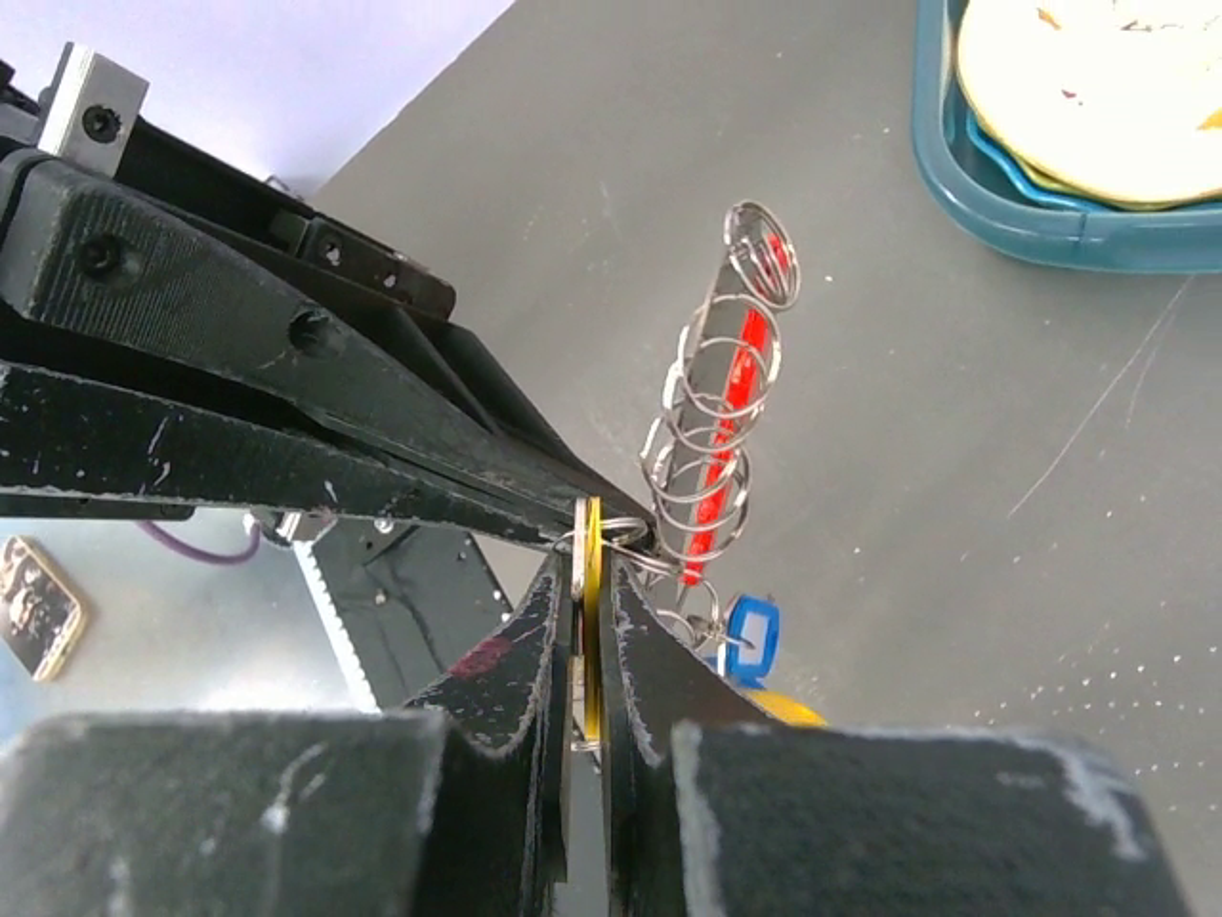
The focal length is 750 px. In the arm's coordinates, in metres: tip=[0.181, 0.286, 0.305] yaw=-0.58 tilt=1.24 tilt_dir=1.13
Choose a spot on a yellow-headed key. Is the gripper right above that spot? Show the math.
Yellow-headed key: at (594, 545)
Where the gripper would land: (800, 671)
Gap right in the image ≈ 0.008 m, after correcting for the viewing angle (in raw pixels, the point is left of the landing spot)
Gap up in the image ≈ -0.001 m
Image right, in the arm's axes = (cos(yaw), sin(yaw)) = (cos(-0.58), sin(-0.58)) = (0.836, -0.548)
Image up, in the arm's axes = (-sin(yaw), cos(yaw)) = (0.548, 0.836)
Move = gap right * image right + gap up * image up = 0.008 * (0.836, -0.548) + (-0.001) * (0.548, 0.836) = (0.006, -0.005) m
Goal = tip + move = (0.181, 0.286) + (0.006, -0.005) = (0.187, 0.281) m
Distance to move = sqrt(0.006^2 + (-0.005)^2) = 0.008 m
Lined up (within 0.02 m)? 0.008 < 0.02, so yes
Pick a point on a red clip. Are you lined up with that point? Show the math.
Red clip: at (715, 472)
Where the gripper would land: (800, 671)
Gap right in the image ≈ 0.023 m, after correcting for the viewing angle (in raw pixels, the point is left of the landing spot)
Gap up in the image ≈ 0.020 m
Image right, in the arm's axes = (cos(yaw), sin(yaw)) = (cos(-0.58), sin(-0.58)) = (0.836, -0.548)
Image up, in the arm's axes = (-sin(yaw), cos(yaw)) = (0.548, 0.836)
Move = gap right * image right + gap up * image up = 0.023 * (0.836, -0.548) + 0.020 * (0.548, 0.836) = (0.030, 0.004) m
Goal = tip + move = (0.181, 0.286) + (0.030, 0.004) = (0.211, 0.290) m
Distance to move = sqrt(0.030^2 + 0.004^2) = 0.030 m
Lined up (within 0.02 m)? 0.030 >= 0.02, so no
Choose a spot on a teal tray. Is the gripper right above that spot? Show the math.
Teal tray: at (1104, 239)
Where the gripper would land: (800, 671)
Gap right in the image ≈ 0.159 m
Gap up in the image ≈ 0.173 m
Image right, in the arm's axes = (cos(yaw), sin(yaw)) = (cos(-0.58), sin(-0.58)) = (0.836, -0.548)
Image up, in the arm's axes = (-sin(yaw), cos(yaw)) = (0.548, 0.836)
Move = gap right * image right + gap up * image up = 0.159 * (0.836, -0.548) + 0.173 * (0.548, 0.836) = (0.228, 0.057) m
Goal = tip + move = (0.181, 0.286) + (0.228, 0.057) = (0.409, 0.343) m
Distance to move = sqrt(0.228^2 + 0.057^2) = 0.235 m
Lined up (within 0.02 m)? 0.235 >= 0.02, so no
